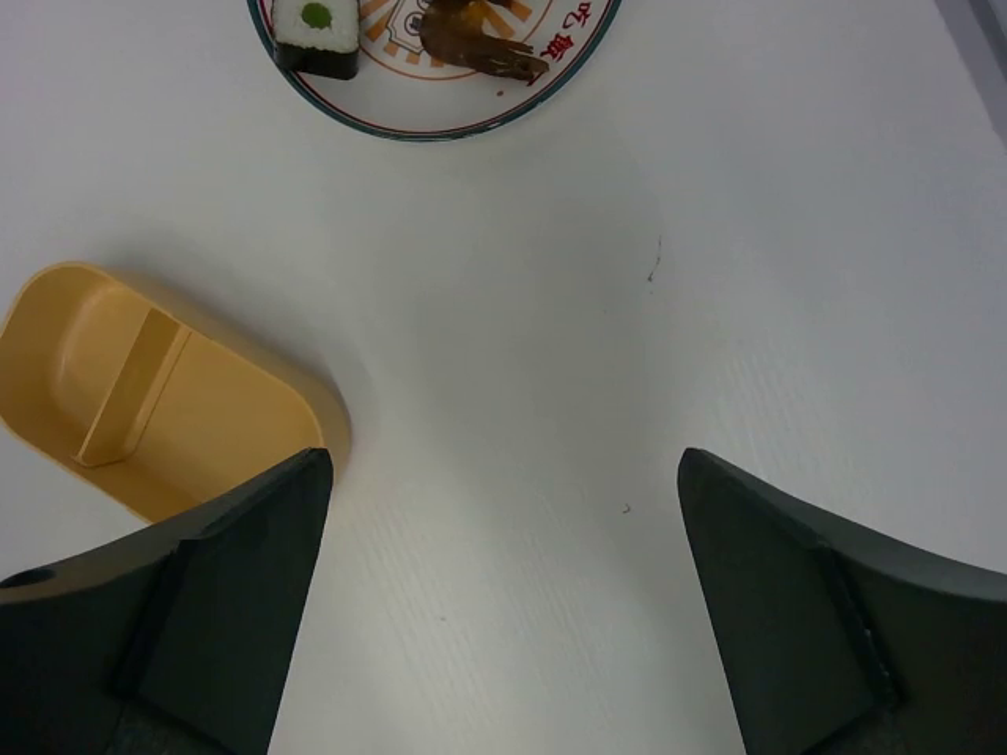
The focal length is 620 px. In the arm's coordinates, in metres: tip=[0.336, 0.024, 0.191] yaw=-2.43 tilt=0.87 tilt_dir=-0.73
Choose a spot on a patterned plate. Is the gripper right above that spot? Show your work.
Patterned plate: pixel (411, 98)
Spot straight below the gripper: (557, 418)
Offset right in the image ≈ -0.075 m
Offset up in the image ≈ 0.169 m
Image right, in the arm's axes = (cos(yaw), sin(yaw)) = (cos(-2.43), sin(-2.43)) = (-0.757, -0.653)
Image up, in the arm's axes = (-sin(yaw), cos(yaw)) = (0.653, -0.757)
Move = offset right × image right + offset up × image up = -0.075 × (-0.757, -0.653) + 0.169 × (0.653, -0.757) = (0.167, -0.079) m
New position = tip + move = (0.336, 0.024) + (0.167, -0.079) = (0.503, -0.055) m
Distance to move = √(0.167² + (-0.079)²) = 0.185 m
Lined up (within 0.02 m)? 0.185 ≥ 0.02, so no
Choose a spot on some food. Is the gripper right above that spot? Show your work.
Food: pixel (317, 32)
Spot straight below the gripper: (557, 418)
Offset right in the image ≈ -0.113 m
Offset up in the image ≈ 0.191 m
Image right, in the arm's axes = (cos(yaw), sin(yaw)) = (cos(-2.43), sin(-2.43)) = (-0.757, -0.653)
Image up, in the arm's axes = (-sin(yaw), cos(yaw)) = (0.653, -0.757)
Move = offset right × image right + offset up × image up = -0.113 × (-0.757, -0.653) + 0.191 × (0.653, -0.757) = (0.210, -0.071) m
New position = tip + move = (0.336, 0.024) + (0.210, -0.071) = (0.546, -0.047) m
Distance to move = √(0.210² + (-0.071)²) = 0.222 m
Lined up (within 0.02 m)? 0.222 ≥ 0.02, so no
